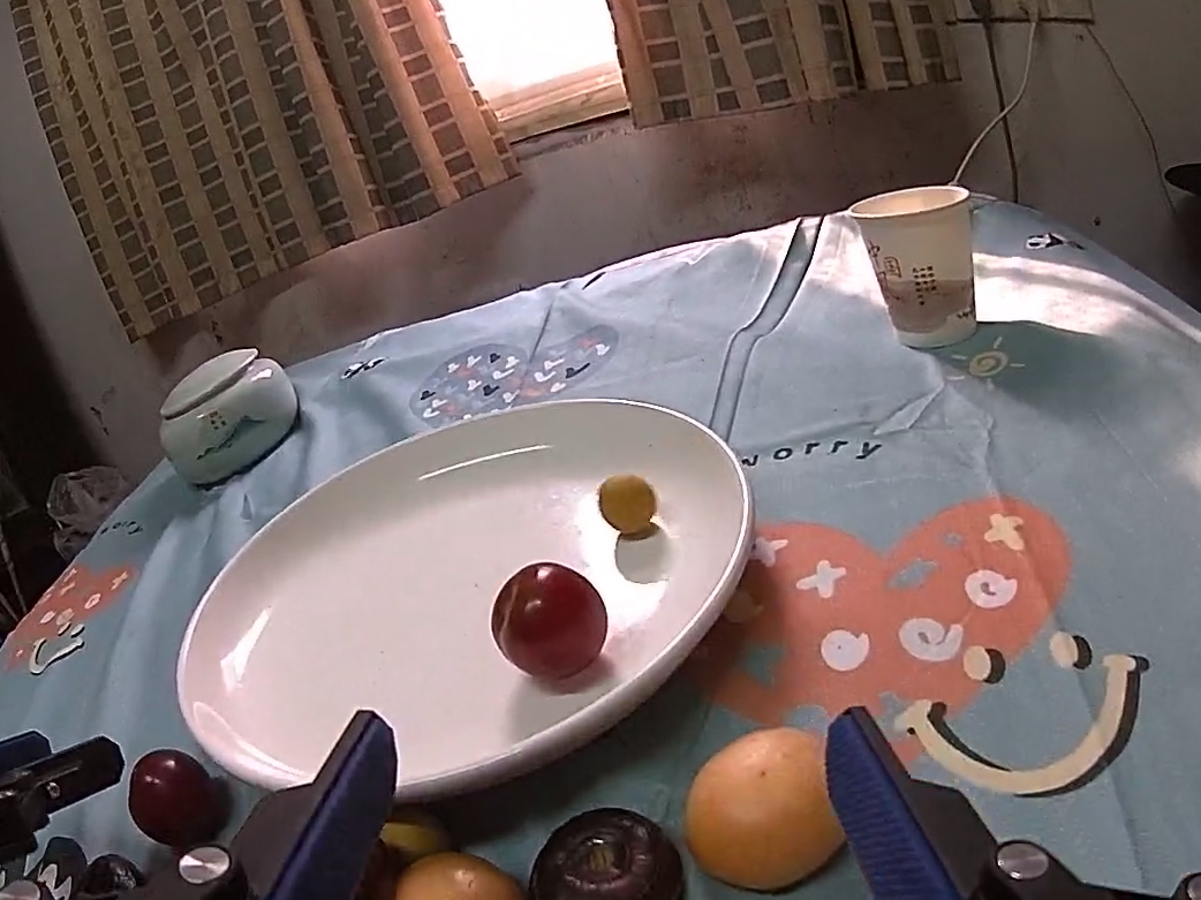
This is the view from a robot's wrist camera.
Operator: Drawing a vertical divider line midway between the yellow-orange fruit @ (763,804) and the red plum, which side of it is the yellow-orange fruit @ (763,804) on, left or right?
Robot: right
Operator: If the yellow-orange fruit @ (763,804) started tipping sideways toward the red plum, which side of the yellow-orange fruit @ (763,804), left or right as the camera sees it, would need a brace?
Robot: left
